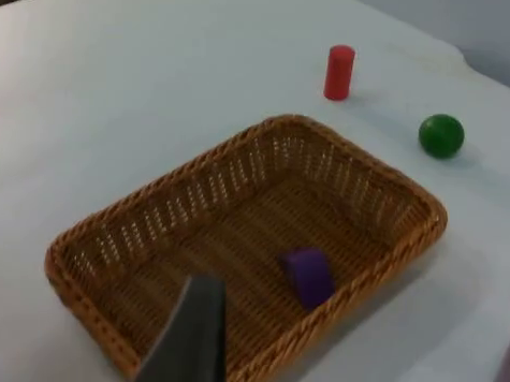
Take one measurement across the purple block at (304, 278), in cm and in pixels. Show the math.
Real size ≈ 3.3 cm
Edges: (291, 285), (328, 268)
Size in pixels = √((328 − 291)² + (285 − 268)²) = 41 px
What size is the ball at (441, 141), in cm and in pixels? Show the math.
Real size ≈ 4.6 cm
Edges: (441, 114), (441, 158)
Size in pixels = 158 − 114 = 44 px
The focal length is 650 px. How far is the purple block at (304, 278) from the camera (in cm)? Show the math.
Distance = focal length × real size / size in pixels = 650 × 3.3 / 41 = 52.3 cm
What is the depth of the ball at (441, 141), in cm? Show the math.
Distance = focal length × real size / size in pixels = 650 × 4.6 / 44 = 68.0 cm
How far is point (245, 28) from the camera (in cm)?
91.3
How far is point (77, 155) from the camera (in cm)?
69.9
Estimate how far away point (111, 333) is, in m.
0.449
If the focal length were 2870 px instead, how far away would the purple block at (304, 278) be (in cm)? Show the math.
Distance = focal length × real size / size in pixels = 2870 × 3.3 / 41 = 231.0 cm
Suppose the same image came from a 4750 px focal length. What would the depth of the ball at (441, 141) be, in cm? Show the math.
Distance = focal length × real size / size in pixels = 4750 × 4.6 / 44 = 496.6 cm
